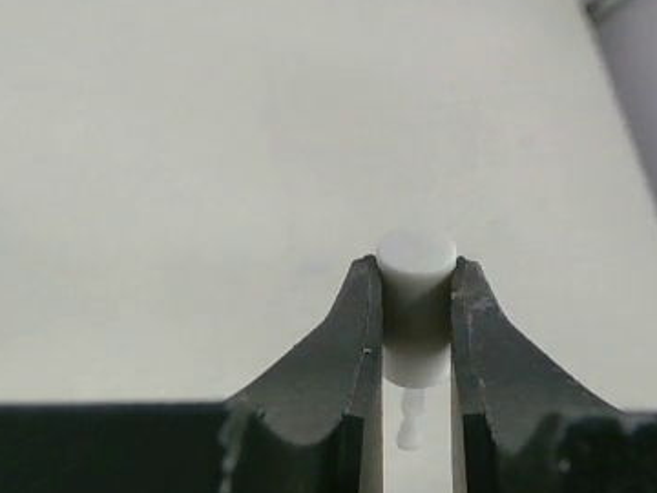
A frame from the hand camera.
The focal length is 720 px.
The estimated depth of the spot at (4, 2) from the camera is 0.538 meters.
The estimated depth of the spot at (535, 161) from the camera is 0.753 meters.
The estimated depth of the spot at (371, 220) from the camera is 0.619 meters.
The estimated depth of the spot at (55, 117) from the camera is 0.525 meters.
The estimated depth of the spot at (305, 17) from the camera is 0.673 meters.
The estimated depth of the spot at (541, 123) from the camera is 0.781 meters.
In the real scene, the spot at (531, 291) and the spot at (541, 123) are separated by 0.215 meters, point to point.
